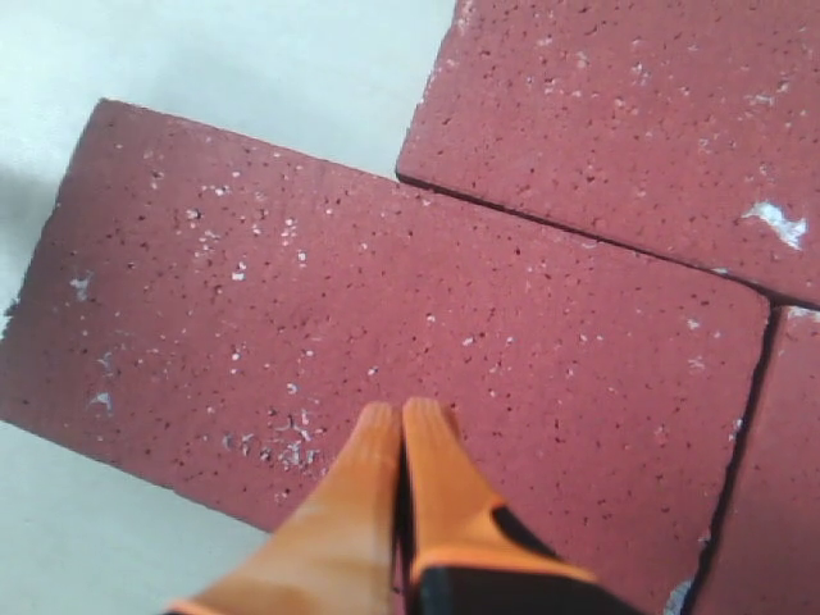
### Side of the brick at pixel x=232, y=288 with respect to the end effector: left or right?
left

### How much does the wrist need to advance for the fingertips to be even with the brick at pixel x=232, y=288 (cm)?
9.6 cm

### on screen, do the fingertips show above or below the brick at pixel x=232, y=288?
below

